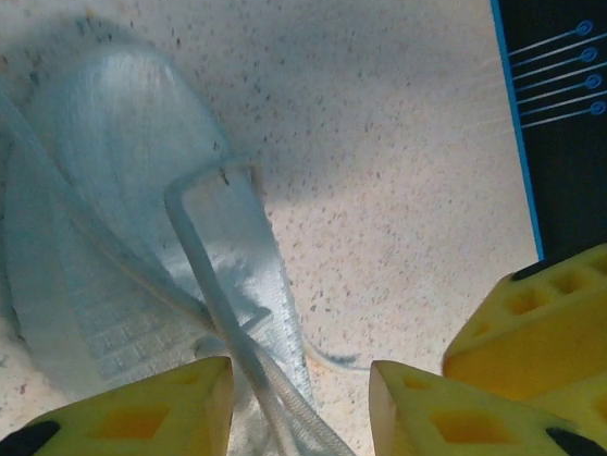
[request] How far away from the viewer does the shoe at (133, 184) sit?
[reply] 120 millimetres
[request] Which is further off, the point at (337, 361) or the point at (251, 450)?
[reply] the point at (337, 361)
[request] In this picture, how far from the camera is the point at (53, 395)?
[reply] 125 millimetres
